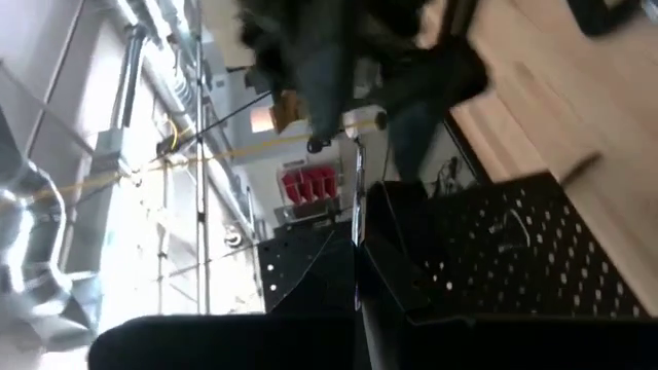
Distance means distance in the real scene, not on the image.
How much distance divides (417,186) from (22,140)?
3.25m

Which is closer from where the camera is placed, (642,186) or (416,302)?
(416,302)

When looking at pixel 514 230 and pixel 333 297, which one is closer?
pixel 333 297

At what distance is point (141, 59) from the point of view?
4.02 meters

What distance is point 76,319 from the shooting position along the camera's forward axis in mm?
2152

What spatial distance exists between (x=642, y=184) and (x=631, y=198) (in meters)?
0.02

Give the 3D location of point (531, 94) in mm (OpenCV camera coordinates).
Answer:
(294, -140, 488)

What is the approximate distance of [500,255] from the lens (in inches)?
15.50

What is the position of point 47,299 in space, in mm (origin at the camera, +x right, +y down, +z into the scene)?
(-1737, 679, 2015)

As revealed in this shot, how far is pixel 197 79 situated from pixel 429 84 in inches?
199.56

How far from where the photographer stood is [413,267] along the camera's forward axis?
0.245 ft

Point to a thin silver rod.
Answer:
(358,195)

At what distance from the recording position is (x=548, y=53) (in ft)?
1.44

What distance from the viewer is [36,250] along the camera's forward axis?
2.09 metres

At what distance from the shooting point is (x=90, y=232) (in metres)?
2.66

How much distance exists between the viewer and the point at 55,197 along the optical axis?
231.0 centimetres

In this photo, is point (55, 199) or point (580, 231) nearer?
point (580, 231)

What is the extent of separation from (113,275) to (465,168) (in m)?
2.94
